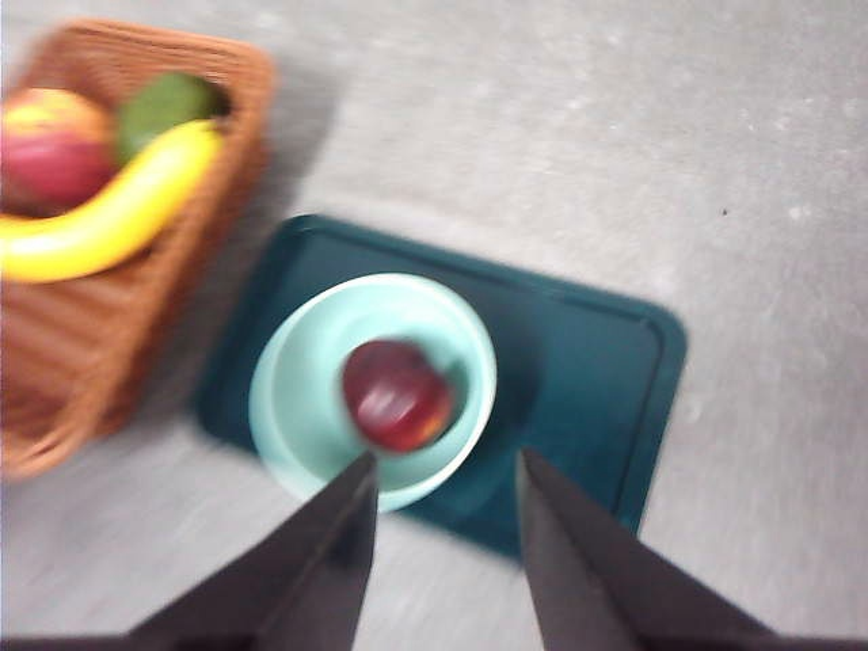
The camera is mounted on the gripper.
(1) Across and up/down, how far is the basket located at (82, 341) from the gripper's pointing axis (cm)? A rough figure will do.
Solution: 24 to the left, then 8 down
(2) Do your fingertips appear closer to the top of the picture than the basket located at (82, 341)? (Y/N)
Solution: N
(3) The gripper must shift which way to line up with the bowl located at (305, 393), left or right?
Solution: left
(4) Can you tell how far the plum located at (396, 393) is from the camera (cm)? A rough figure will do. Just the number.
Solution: 30
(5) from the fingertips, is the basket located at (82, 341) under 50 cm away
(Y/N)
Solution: Y
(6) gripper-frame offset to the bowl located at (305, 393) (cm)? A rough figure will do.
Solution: 8 to the left, then 8 down, then 19 forward
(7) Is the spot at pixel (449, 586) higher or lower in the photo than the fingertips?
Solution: lower
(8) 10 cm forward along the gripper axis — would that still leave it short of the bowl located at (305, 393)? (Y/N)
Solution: Y
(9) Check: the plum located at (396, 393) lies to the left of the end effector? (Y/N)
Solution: Y
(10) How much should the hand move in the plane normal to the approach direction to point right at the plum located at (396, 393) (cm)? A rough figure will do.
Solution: 2 to the left, then 7 down
